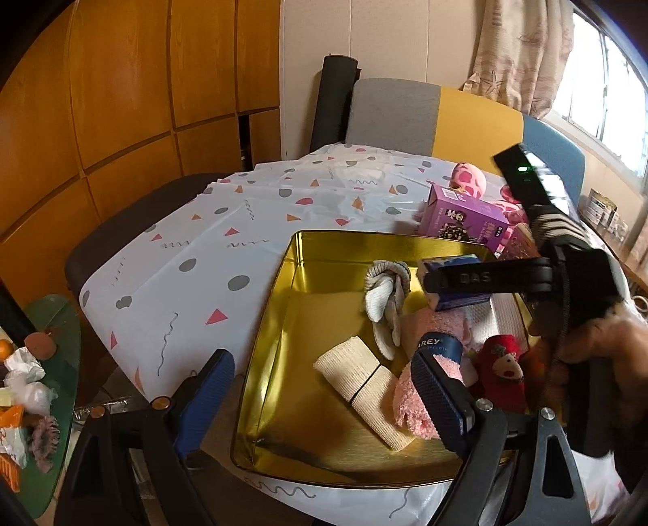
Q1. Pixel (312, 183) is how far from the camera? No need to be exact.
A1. ~547 mm

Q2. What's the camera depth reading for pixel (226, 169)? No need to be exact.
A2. ~1004 mm

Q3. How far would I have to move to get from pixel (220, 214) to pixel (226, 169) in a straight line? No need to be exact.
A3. ~703 mm

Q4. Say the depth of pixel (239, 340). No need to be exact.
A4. ~248 mm

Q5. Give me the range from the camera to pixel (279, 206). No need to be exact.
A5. ~472 mm

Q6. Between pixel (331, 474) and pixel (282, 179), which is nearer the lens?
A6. pixel (331, 474)

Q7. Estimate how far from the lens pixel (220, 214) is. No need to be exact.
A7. ~464 mm

